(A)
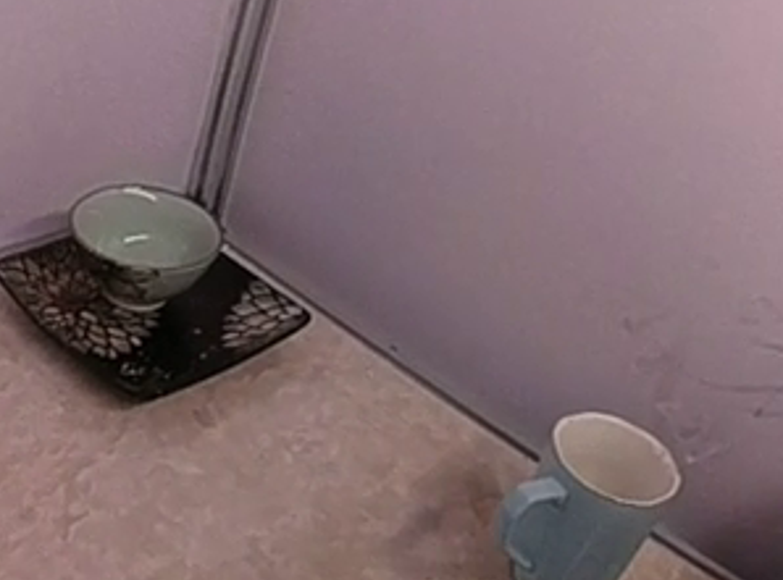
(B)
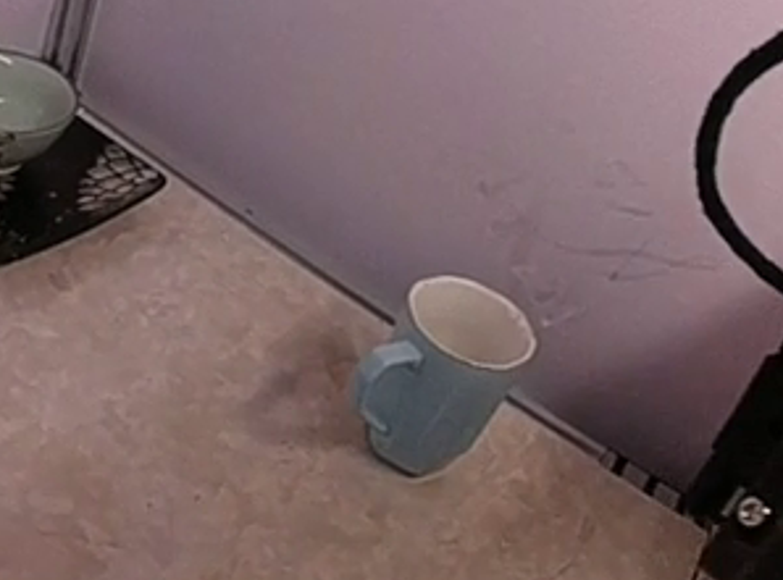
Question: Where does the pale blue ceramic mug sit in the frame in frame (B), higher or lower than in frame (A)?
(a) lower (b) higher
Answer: (b) higher

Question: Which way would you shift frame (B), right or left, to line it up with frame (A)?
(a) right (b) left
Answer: (a) right

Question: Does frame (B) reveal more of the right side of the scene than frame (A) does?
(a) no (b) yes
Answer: (b) yes

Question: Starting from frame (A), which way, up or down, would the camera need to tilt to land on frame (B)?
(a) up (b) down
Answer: (b) down

